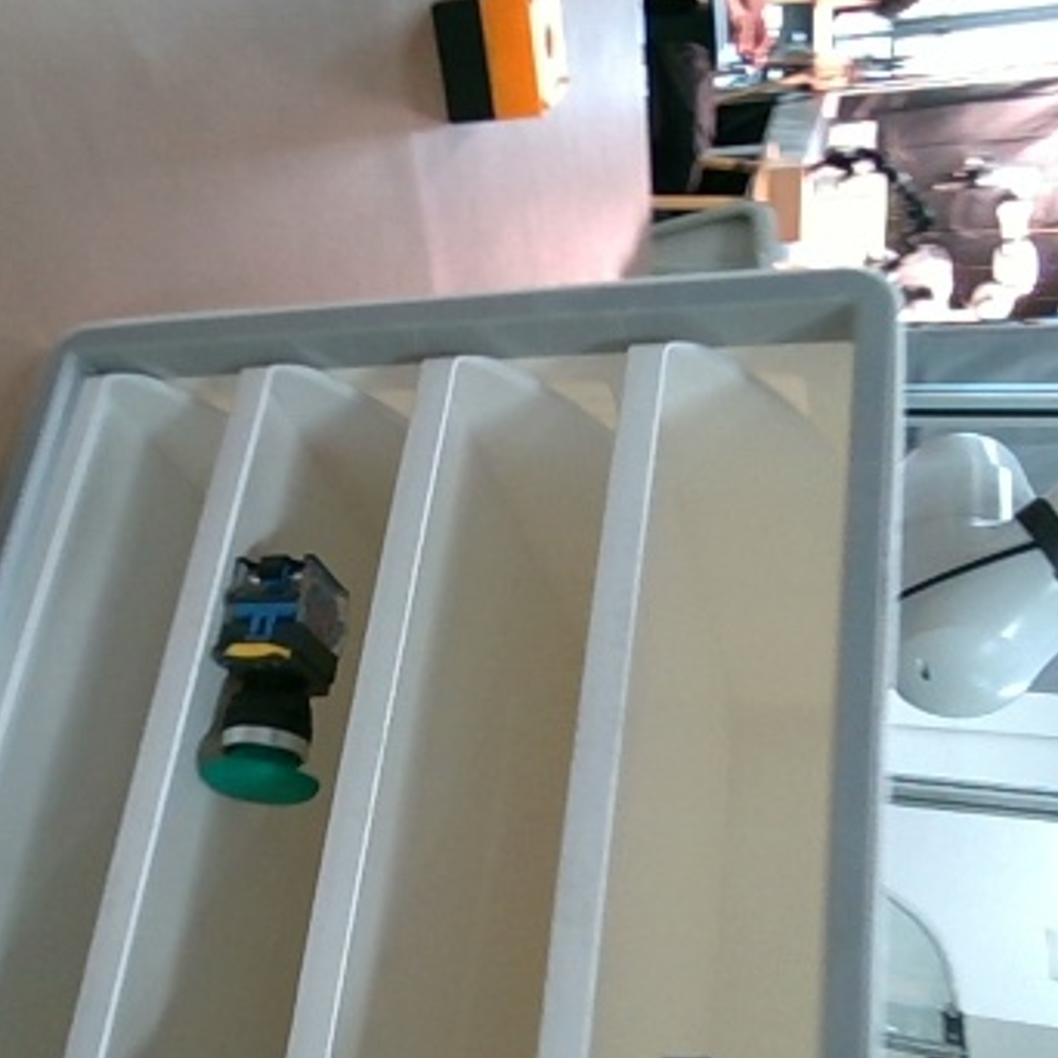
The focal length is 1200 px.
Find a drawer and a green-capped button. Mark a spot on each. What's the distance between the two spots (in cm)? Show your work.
Drawer: at (323, 941), depth ≈ 31.7 cm
Green-capped button: at (264, 685), depth ≈ 38.6 cm
Gap across the image ≈ 6.9 cm
Depth gap = 38.6 - 31.7 = 6.9 cm
Distance = √(gap across the image² + depth gap²) = √(6.9² + 6.9²) = 9.8 cm
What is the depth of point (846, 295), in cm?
34.5
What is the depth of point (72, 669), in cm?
41.7
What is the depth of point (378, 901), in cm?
33.5
